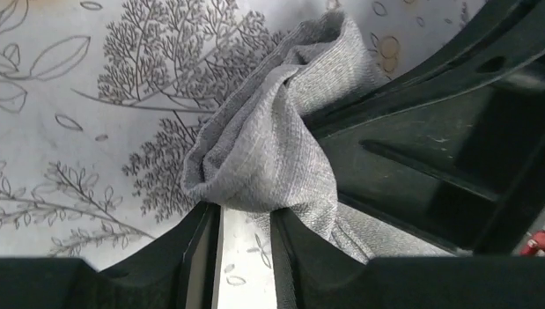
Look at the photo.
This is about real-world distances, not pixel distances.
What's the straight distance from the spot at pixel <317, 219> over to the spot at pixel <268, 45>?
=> 6.7 cm
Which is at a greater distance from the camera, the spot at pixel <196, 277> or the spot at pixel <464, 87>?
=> the spot at pixel <464, 87>
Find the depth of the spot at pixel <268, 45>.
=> 14.3 cm
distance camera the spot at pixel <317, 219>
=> 13.2 cm
